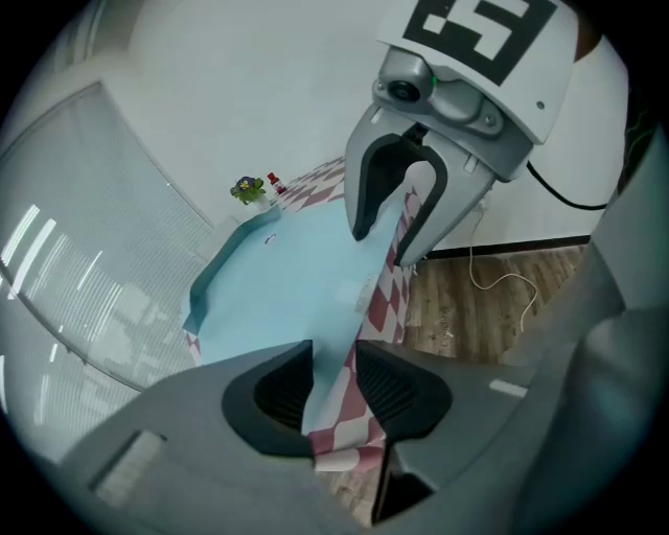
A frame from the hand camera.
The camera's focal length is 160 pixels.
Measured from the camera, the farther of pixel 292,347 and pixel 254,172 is pixel 254,172.
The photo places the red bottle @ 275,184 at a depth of 25.5 inches.
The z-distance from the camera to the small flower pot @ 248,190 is 18.7 inches.
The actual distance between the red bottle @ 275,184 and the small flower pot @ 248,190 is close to 8.2 inches.
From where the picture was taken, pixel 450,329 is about 24.8 inches away.
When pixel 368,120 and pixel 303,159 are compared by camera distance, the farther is pixel 303,159.
